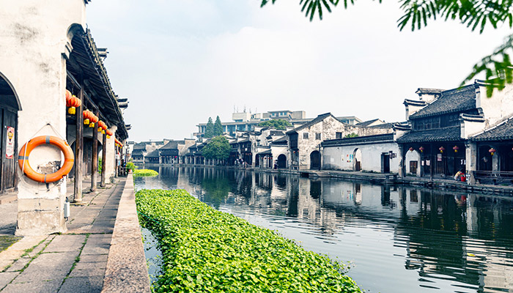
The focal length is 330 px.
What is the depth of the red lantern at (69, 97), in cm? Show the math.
Edge pixels: (67, 89), (67, 105)
Actual span ≈ 36.8 cm
Span in pixels = 105 − 89 = 16 px
Depth = focal length × actual span / span in pixels = 330 × 36.8 / 16 = 759.0 cm
